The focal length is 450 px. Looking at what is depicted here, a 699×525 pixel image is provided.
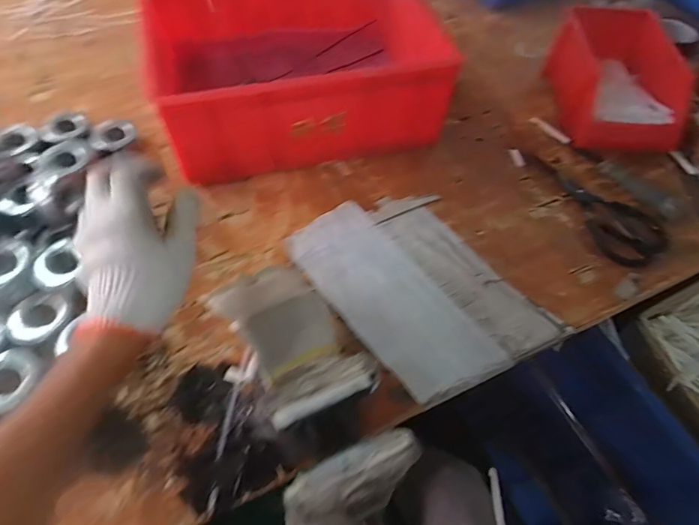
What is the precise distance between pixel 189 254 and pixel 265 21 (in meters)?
0.579

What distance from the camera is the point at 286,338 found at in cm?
41.1

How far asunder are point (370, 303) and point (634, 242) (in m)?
0.374

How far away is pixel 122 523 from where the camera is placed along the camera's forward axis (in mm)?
421

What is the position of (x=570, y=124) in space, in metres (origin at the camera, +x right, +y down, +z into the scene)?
(0.381, -0.239, 0.780)

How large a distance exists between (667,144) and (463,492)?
614 mm

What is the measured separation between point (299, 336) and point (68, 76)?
0.671 m

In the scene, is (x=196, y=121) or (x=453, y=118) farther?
(x=453, y=118)

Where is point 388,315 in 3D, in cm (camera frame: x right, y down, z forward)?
(4.7, 6.4, 54.4)

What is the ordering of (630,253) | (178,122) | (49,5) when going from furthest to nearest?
(49,5) → (630,253) → (178,122)

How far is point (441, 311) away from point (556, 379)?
33.8 centimetres

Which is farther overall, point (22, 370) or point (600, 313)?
point (600, 313)

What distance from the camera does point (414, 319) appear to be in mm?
545

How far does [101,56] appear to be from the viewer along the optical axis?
79.6 centimetres

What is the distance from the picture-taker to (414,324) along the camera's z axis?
543 millimetres

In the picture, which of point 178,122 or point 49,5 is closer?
point 178,122

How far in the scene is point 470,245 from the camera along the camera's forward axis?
0.616 m

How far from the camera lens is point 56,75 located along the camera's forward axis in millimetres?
766

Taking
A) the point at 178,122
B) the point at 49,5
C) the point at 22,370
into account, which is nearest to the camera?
the point at 22,370

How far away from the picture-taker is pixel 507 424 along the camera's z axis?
1.082 meters

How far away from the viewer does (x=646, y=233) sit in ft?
2.035

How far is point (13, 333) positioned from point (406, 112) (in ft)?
1.765

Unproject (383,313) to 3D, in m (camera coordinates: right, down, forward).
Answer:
(0.041, 0.061, 0.545)
